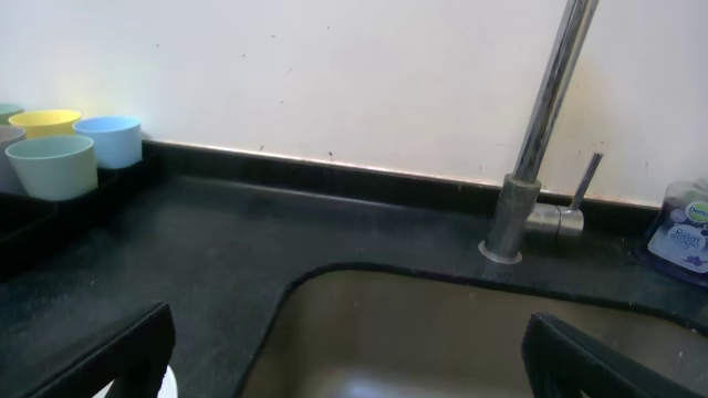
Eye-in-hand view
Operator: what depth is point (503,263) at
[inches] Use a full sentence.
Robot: Seen from the camera, point (503,263) lies at a depth of 15.9 in.
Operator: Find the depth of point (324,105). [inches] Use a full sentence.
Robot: The distance from the camera to point (324,105) is 18.6 in.
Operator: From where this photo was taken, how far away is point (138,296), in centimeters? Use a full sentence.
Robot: The depth of point (138,296) is 32.2 cm.
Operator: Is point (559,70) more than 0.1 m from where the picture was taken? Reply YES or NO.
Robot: YES
